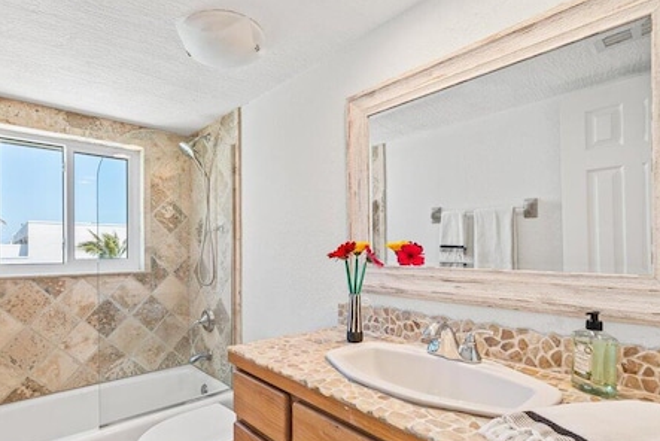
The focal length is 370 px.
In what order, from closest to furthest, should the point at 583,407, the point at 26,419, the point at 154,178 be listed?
1. the point at 583,407
2. the point at 26,419
3. the point at 154,178

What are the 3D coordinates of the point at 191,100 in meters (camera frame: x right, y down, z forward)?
(-0.88, -0.74, 2.26)

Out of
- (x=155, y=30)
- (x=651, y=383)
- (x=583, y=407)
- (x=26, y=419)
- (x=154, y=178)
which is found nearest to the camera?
(x=583, y=407)

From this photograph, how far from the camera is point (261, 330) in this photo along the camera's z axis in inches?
83.2

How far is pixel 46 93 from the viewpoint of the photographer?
2.04 m

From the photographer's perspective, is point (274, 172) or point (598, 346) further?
point (274, 172)

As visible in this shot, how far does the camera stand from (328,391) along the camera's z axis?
2.96 feet

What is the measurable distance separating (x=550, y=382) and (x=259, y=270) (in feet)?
5.05

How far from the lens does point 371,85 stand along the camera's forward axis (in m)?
1.63

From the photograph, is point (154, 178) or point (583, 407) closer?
point (583, 407)

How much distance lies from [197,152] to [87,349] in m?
1.61

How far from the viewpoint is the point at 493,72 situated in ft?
4.28

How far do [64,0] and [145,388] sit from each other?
2.18 metres

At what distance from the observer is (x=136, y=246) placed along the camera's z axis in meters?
2.55

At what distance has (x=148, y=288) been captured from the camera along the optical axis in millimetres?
2527

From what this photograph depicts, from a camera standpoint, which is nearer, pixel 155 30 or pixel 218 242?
pixel 155 30

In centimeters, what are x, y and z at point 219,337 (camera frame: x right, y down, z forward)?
(-78, 82, 241)

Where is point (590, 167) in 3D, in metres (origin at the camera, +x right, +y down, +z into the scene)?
(0.69, -0.13, 1.10)

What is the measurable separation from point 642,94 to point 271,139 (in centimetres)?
157

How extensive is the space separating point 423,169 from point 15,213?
8.17 feet

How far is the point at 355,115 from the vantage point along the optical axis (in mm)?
1669

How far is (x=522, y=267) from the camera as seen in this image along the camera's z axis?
1.19 m

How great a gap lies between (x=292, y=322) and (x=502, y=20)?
151 centimetres
